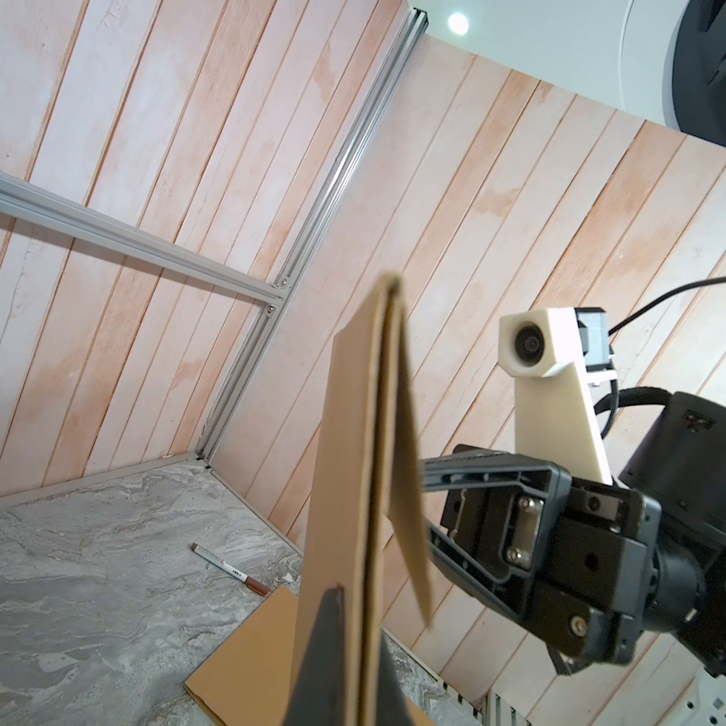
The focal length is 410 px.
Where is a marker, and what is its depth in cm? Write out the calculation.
Pixel: (209, 555)
Edge pixels: (190, 544), (268, 593)
Apparent size = sqrt((268 - 190)^2 + (593 - 544)^2) = 92 px
Real size: about 14.1 cm
Depth = focal length * real size / apparent size = 410 * 14.1 / 92 = 62.8 cm
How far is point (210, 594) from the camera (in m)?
0.584
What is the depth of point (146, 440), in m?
0.767
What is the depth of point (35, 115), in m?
0.408
